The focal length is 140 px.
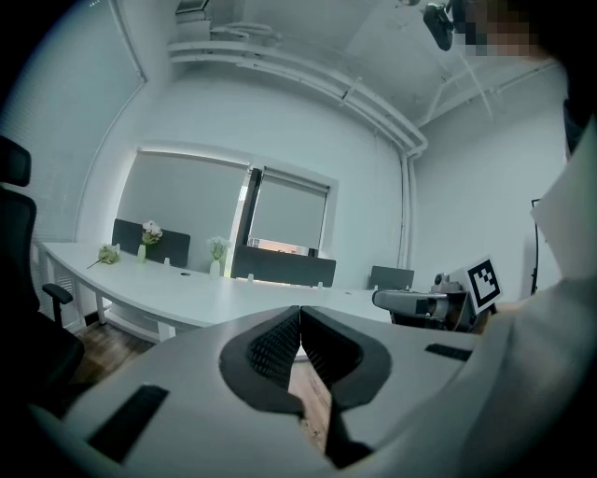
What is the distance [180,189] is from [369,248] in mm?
1880

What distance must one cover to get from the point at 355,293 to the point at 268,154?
4.525 ft

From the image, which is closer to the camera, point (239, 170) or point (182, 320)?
point (182, 320)

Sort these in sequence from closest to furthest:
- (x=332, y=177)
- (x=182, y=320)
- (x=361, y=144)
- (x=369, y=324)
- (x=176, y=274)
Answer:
(x=369, y=324) → (x=182, y=320) → (x=176, y=274) → (x=332, y=177) → (x=361, y=144)

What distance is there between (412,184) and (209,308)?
2.496m

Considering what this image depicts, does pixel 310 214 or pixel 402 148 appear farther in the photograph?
pixel 402 148

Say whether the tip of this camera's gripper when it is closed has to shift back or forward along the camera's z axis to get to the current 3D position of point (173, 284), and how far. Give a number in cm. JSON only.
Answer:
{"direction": "forward", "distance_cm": 43.7}

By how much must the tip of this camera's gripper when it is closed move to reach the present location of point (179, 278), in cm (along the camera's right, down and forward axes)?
(-68.3, 17.2, 53.8)

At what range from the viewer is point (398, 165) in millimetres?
1649

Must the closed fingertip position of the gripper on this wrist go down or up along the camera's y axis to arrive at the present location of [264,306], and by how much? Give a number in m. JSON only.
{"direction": "down", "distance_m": 0.251}

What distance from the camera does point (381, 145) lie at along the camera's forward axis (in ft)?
5.102

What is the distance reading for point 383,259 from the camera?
1.453 metres

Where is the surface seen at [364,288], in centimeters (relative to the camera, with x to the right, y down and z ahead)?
(68.3, 51.7, 133.8)

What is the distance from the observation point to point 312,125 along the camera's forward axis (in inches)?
48.23

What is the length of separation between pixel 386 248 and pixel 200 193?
1970mm

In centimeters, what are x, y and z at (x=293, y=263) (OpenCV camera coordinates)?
(-3.6, 18.3, 103.5)

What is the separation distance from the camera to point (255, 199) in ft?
4.173

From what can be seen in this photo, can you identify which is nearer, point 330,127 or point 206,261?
point 206,261

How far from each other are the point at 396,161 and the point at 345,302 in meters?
2.071

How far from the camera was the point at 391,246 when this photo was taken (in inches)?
59.19

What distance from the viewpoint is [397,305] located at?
5.94 inches

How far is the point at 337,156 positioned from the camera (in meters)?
1.291

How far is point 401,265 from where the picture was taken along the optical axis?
4.901 feet

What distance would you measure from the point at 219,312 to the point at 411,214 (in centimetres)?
221.7

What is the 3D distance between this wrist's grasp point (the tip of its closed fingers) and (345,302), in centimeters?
83.2

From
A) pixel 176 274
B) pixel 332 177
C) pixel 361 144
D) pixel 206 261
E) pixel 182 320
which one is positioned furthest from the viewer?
pixel 361 144

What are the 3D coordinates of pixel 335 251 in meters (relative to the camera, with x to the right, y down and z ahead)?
(0.331, 0.112, 1.230)
